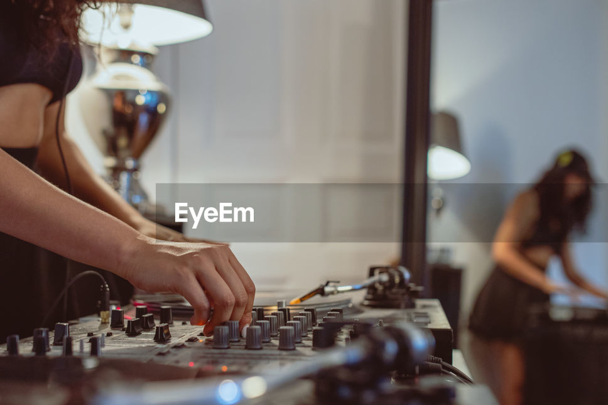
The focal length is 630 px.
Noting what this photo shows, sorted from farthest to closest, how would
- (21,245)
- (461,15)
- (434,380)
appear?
(461,15), (21,245), (434,380)

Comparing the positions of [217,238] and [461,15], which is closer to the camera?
[217,238]

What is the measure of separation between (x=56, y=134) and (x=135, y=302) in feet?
1.51

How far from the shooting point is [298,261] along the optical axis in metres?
2.80

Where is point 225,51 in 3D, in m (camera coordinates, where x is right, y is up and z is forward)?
(-0.36, 0.68, 2.87)

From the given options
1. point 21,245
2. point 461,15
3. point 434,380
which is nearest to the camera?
point 434,380

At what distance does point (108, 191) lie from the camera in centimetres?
119

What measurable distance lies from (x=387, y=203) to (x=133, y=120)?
1.35 meters

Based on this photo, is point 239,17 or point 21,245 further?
point 239,17

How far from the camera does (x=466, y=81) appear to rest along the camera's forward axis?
8.91 ft

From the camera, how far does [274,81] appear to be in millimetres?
2842

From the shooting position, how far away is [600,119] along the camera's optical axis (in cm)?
281

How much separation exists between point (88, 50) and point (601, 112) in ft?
7.05

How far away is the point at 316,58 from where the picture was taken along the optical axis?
9.35 ft

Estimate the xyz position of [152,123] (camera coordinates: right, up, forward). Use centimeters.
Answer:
(-46, 24, 192)

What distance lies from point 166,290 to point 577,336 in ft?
6.32

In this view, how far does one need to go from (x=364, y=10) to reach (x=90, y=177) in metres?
2.00

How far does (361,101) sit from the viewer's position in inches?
113

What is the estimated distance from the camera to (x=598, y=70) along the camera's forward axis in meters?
2.82

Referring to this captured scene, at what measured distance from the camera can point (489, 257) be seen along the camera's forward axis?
8.79ft

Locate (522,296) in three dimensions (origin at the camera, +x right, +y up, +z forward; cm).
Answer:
(89, -39, 263)

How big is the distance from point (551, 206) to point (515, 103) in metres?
0.48
